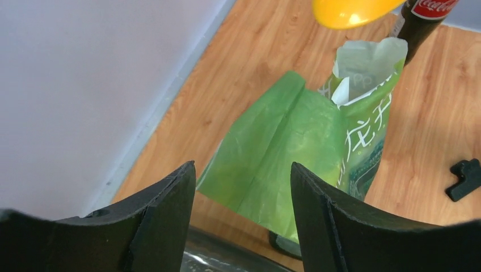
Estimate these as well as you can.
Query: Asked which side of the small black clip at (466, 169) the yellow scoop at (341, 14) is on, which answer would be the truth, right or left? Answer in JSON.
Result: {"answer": "left"}
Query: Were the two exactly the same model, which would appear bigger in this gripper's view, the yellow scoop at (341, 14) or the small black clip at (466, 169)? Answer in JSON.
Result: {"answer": "the yellow scoop"}
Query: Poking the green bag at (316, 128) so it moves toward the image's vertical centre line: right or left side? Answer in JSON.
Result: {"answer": "right"}
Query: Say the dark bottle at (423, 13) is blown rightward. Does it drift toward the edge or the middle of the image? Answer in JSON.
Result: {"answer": "the edge"}
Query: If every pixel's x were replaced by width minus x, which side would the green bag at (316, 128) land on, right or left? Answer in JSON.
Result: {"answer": "left"}
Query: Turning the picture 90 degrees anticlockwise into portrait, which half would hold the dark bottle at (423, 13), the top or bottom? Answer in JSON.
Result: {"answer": "top"}
